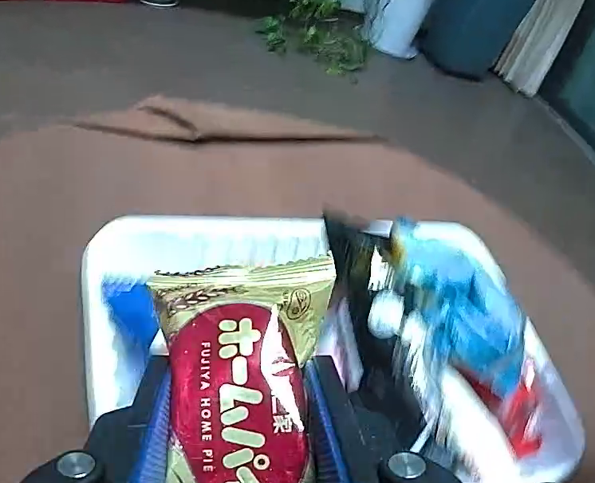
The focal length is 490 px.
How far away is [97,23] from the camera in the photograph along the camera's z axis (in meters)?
1.54

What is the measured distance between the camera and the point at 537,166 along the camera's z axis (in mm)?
1958

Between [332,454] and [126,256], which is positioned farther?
[126,256]

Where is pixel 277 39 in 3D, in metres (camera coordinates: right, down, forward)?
(-0.062, -0.784, 1.813)

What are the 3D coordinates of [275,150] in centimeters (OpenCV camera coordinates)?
(-1.9, -8.3, 44.7)

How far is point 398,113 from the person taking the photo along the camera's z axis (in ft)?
5.80

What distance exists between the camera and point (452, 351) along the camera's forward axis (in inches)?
9.50

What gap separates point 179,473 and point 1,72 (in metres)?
1.48

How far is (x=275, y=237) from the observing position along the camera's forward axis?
0.33m

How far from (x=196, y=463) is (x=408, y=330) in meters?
0.16

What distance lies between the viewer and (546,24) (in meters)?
2.34

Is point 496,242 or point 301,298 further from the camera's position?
point 496,242

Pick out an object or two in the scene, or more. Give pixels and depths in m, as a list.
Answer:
- white tray (104, 263): 0.268 m

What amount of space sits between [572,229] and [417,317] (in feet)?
5.80

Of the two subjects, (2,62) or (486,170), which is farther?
(486,170)

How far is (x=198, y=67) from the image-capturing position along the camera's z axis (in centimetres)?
151.9

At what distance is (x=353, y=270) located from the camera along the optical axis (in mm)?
253

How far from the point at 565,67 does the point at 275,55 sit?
1983 millimetres
